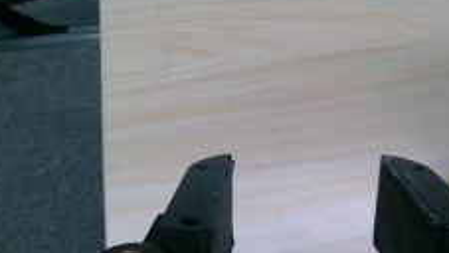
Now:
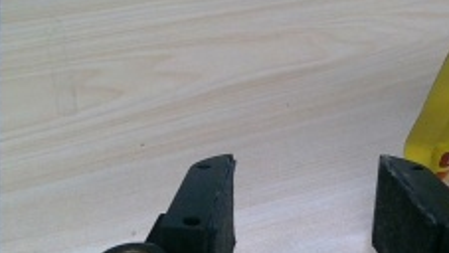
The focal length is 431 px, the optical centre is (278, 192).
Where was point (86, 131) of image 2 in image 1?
[179, 84]
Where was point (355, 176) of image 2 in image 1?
[426, 144]
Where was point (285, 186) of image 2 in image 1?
[361, 147]
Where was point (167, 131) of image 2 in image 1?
[252, 90]
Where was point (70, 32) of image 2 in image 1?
out of view
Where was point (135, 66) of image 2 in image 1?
[223, 32]
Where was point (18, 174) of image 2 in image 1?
[121, 115]
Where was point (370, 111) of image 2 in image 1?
[441, 89]
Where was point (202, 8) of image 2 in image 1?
out of view
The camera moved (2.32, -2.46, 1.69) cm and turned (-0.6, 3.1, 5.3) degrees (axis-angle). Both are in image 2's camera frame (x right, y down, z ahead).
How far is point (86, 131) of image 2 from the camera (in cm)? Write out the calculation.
Same point in image 1: (179, 84)
Lens distortion: small
Without the rotation = (179, 84) rotated by (0.6, -3.1, -5.3) degrees = (144, 88)
Parallax in x = 144 - 86 = 58 px
Pixels from centre = 144 - 278 = -134 px
Depth = (focal length * move right - pixels from centre * move ahead) / parallax = (431 * 2.32 - (-134) * 1.69) / 58 = (999.92 - (-226.46)) / 58 = 1226.38 / 58 = 21.1 cm
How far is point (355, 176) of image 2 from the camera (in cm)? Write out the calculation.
Same point in image 1: (426, 144)
Lens distortion: small
Without the rotation = (426, 144) rotated by (0.6, -3.1, -5.3) degrees = (395, 128)
Parallax in y = 128 - 176 = -48 px
Pixels from centre = 128 - 192 = -64 px
Depth = (focal length * move down - pixels from centre * move ahead) / parallax = (431 * (-2.46) - (-64) * 1.69) / (-48) = (-1060.26 - (-108.16)) / (-48) = -952.1 / (-48) = 19.8 cm
